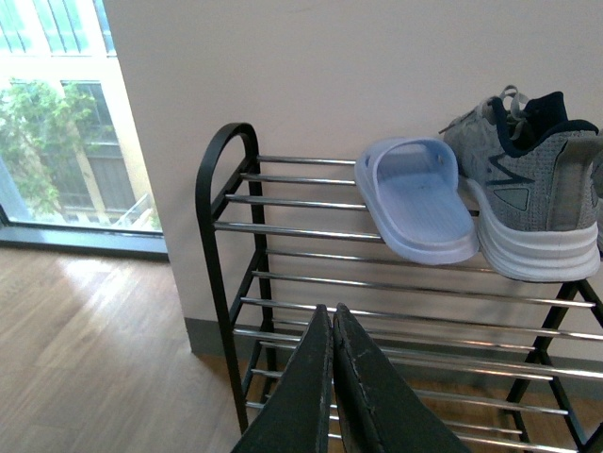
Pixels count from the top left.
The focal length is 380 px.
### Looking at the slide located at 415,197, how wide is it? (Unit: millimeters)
Just about 92 mm.

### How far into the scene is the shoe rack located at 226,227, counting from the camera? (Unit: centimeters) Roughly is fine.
The shoe rack located at 226,227 sits about 38 cm away.

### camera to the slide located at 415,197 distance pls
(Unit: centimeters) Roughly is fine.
It's roughly 38 cm from the lens.

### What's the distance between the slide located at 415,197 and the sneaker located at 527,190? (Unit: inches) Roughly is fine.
Approximately 5 in.

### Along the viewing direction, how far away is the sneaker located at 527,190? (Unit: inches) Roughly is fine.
That's 10 in.

